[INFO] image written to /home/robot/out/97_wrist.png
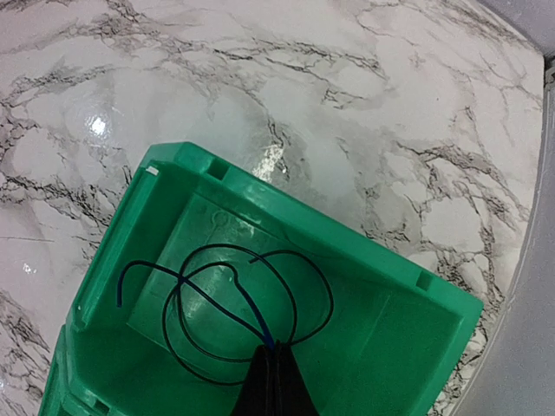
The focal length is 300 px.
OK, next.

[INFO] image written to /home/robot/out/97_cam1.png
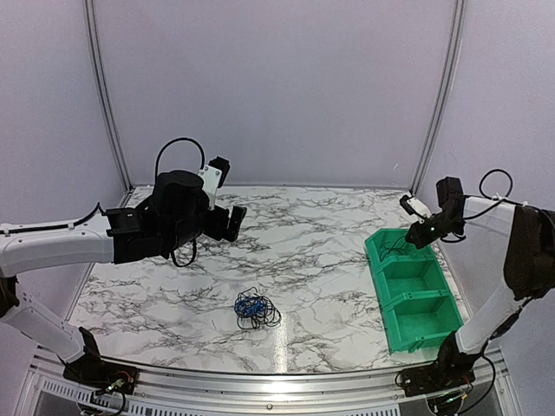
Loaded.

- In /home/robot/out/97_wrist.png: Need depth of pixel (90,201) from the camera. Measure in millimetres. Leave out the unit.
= 184
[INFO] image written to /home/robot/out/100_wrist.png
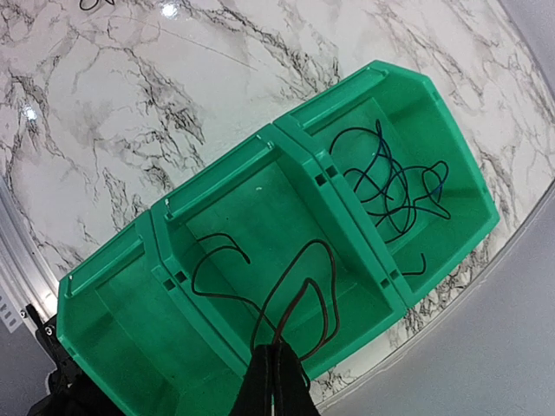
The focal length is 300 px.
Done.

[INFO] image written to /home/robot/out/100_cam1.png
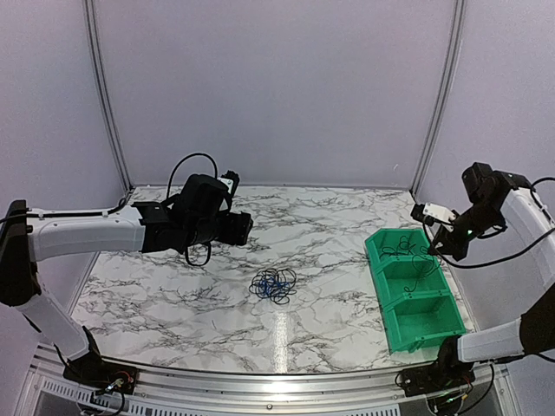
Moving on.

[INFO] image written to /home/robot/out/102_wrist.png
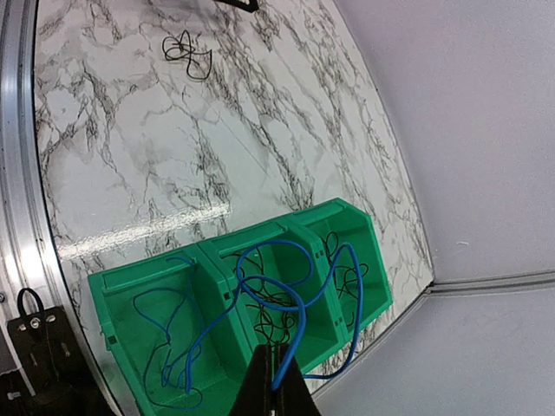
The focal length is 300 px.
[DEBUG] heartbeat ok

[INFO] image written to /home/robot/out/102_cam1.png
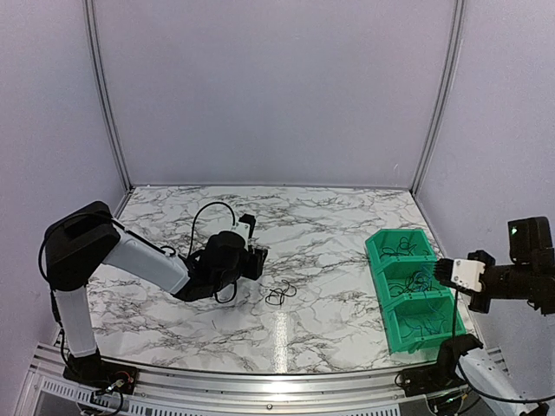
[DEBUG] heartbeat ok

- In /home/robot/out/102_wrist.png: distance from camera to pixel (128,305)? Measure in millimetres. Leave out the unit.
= 281
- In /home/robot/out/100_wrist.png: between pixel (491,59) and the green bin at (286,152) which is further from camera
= pixel (491,59)
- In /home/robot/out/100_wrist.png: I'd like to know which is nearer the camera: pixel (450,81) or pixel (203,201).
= pixel (203,201)
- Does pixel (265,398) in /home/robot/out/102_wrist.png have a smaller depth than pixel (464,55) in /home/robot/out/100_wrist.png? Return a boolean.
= true
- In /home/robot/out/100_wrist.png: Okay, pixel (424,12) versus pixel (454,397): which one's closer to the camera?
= pixel (454,397)
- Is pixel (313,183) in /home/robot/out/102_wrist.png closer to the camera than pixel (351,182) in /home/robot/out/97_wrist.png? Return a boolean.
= false
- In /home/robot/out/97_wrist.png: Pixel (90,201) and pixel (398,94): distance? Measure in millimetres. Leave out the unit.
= 236
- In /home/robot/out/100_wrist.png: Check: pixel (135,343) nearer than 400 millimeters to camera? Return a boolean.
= true
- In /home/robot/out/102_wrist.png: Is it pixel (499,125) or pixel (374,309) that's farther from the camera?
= pixel (499,125)
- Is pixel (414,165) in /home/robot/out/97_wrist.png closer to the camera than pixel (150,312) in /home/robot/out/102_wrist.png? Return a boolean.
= true
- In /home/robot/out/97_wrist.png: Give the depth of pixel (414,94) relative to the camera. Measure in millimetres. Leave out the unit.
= 198
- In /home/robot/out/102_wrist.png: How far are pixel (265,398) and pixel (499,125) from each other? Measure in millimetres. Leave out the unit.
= 685
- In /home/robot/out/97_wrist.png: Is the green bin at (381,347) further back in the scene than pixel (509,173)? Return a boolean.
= false
